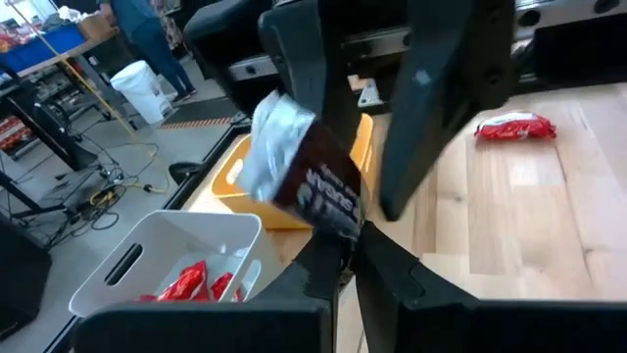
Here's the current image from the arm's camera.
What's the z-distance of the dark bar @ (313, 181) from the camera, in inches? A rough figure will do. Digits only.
3

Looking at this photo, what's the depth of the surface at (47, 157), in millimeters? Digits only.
3850

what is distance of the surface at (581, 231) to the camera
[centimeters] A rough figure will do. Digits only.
28

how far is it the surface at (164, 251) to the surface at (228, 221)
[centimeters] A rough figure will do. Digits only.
13

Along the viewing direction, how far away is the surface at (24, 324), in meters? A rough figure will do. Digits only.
1.82

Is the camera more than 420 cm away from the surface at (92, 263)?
No

